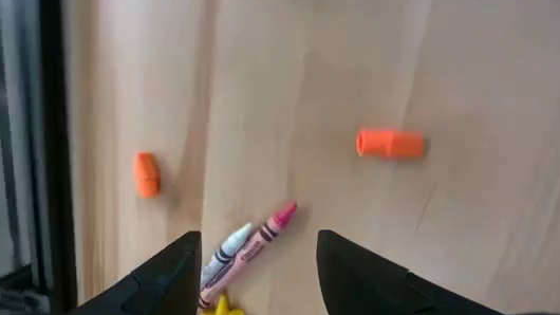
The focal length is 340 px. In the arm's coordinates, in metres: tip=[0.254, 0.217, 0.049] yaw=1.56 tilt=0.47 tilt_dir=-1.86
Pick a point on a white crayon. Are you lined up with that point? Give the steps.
White crayon: at (231, 244)
Where the gripper would land: (307, 204)
Gap right in the picture ~ -0.038 m
Gap up in the picture ~ -0.025 m
Picture right, in the arm's axes = (cos(yaw), sin(yaw)) = (cos(1.56), sin(1.56)) = (0.011, 1.000)
Picture up, in the arm's axes = (-sin(yaw), cos(yaw)) = (-1.000, 0.011)
Move = gap right * picture right + gap up * picture up = -0.038 * (0.011, 1.000) + (-0.025) * (-1.000, 0.011) = (0.025, -0.038) m
Target = tip + move = (0.254, 0.217) + (0.025, -0.038) = (0.279, 0.179) m
Distance to move = sqrt(0.025**2 + (-0.038)**2) = 0.045 m
Lined up (within 0.02 m)? 0.045 >= 0.02, so no
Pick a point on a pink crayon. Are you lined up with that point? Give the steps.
Pink crayon: at (264, 235)
Where the gripper would land: (307, 204)
Gap right in the picture ~ -0.020 m
Gap up in the picture ~ -0.018 m
Picture right, in the arm's axes = (cos(yaw), sin(yaw)) = (cos(1.56), sin(1.56)) = (0.011, 1.000)
Picture up, in the arm's axes = (-sin(yaw), cos(yaw)) = (-1.000, 0.011)
Move = gap right * picture right + gap up * picture up = -0.020 * (0.011, 1.000) + (-0.018) * (-1.000, 0.011) = (0.018, -0.020) m
Target = tip + move = (0.254, 0.217) + (0.018, -0.020) = (0.272, 0.197) m
Distance to move = sqrt(0.018**2 + (-0.020)**2) = 0.027 m
Lined up (within 0.02 m)? 0.027 >= 0.02, so no
